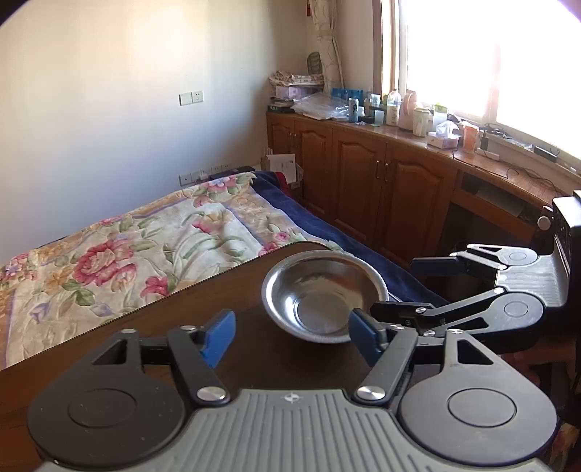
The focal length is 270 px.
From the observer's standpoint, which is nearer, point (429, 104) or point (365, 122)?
point (429, 104)

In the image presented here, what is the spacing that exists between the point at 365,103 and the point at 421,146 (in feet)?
1.977

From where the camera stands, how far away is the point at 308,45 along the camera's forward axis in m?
1.662

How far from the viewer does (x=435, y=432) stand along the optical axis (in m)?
0.044

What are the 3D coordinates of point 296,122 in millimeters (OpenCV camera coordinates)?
(15, -848, 1613)

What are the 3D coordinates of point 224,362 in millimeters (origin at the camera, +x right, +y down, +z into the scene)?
(-68, 106, 245)

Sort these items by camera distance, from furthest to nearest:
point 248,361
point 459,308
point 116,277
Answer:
1. point 116,277
2. point 248,361
3. point 459,308

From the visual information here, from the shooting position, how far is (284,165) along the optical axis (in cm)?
180.8

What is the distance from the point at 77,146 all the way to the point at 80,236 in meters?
0.796

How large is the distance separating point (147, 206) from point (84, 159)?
807 millimetres

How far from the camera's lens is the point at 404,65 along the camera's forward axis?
1.289 metres

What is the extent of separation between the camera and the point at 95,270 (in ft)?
2.424

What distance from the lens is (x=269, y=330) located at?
0.912 feet

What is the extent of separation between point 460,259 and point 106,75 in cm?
189.8

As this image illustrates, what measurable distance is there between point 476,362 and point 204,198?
1.150 metres

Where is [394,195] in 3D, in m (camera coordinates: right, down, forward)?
(0.478, -0.282, 1.217)

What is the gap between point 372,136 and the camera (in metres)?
1.193

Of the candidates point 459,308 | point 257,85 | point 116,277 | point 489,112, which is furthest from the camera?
point 257,85

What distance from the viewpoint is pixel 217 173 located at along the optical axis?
1882mm

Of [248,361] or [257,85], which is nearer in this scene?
[248,361]

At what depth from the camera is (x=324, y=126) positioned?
1.431 metres

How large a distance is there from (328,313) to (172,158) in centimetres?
175.1

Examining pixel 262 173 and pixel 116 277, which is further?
pixel 262 173
